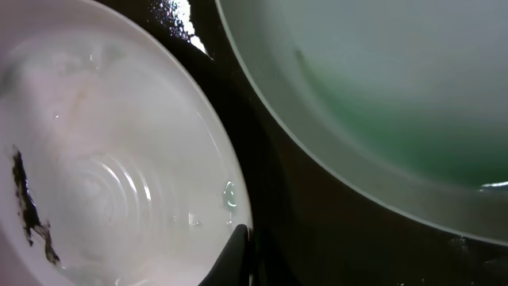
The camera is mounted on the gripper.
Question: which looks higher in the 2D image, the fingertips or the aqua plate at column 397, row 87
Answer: In the 2D image, the aqua plate at column 397, row 87 appears higher than the fingertips.

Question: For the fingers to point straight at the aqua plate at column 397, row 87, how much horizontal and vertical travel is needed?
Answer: The move is 51mm right and 51mm up.

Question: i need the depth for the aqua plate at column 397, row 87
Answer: Somewhere near 90mm.

